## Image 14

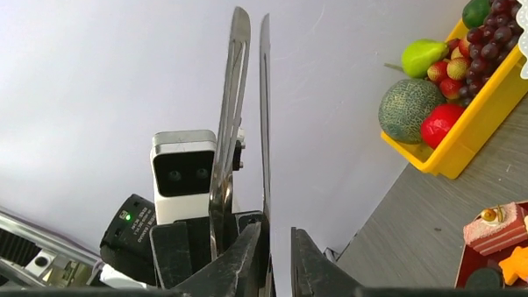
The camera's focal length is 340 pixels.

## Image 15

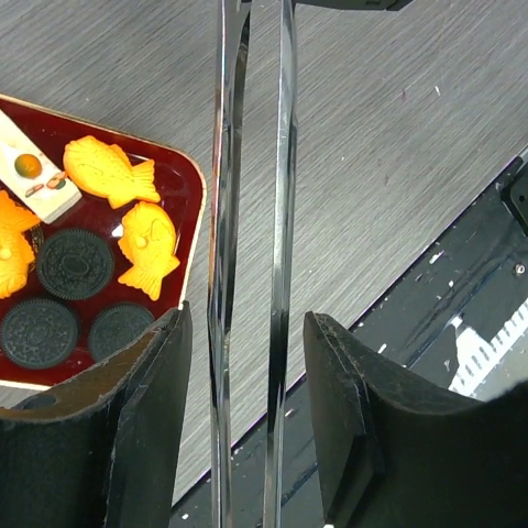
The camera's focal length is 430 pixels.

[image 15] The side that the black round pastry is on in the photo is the left.
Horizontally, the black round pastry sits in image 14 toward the right.
